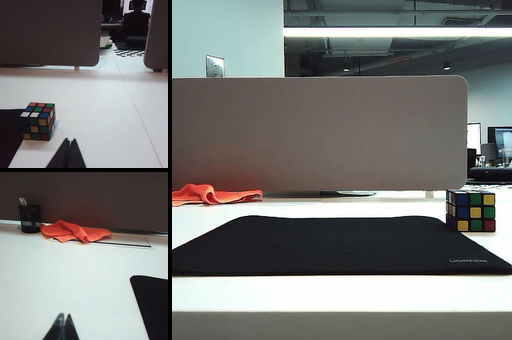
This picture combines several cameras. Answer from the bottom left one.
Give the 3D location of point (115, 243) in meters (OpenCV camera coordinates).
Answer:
(0.122, -0.048, 0.617)

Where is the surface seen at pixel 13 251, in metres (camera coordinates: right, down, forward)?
(-0.228, -0.014, 0.509)

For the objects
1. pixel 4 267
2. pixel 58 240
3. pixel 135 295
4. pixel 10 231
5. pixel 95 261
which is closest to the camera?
pixel 135 295

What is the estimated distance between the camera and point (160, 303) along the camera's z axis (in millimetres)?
339

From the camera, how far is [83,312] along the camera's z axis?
305 mm

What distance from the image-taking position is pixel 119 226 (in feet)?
2.310

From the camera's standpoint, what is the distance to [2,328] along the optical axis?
265 millimetres

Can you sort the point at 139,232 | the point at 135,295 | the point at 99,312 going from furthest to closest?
the point at 139,232 → the point at 135,295 → the point at 99,312

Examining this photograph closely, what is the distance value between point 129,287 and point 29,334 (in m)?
0.239

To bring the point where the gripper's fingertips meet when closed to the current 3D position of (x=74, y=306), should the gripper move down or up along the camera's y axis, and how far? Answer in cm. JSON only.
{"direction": "down", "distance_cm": 6.4}

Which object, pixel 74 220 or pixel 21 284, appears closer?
pixel 21 284

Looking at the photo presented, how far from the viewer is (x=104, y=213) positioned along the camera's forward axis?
67.9 cm

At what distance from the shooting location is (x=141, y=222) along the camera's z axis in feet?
2.258

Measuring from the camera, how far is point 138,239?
0.673 m

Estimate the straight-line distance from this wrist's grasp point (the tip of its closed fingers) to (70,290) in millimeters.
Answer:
269

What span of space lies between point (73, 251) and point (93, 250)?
0.070 meters

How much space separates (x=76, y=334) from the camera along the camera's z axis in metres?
0.262

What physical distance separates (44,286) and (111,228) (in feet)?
1.498

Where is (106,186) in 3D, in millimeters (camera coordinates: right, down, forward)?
(87, -271, 625)

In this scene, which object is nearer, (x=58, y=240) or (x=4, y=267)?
(x=4, y=267)

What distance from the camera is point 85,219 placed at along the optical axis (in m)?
0.699

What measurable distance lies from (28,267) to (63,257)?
11.0 cm

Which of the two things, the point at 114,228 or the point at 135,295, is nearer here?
the point at 135,295

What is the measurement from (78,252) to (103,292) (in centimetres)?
20.1

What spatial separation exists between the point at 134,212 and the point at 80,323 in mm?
535

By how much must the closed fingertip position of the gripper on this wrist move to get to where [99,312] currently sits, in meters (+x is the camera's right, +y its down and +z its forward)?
(0.041, 0.071, 0.214)

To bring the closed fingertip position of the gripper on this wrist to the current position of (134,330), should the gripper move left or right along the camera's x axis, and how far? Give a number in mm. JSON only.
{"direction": "right", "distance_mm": 99}
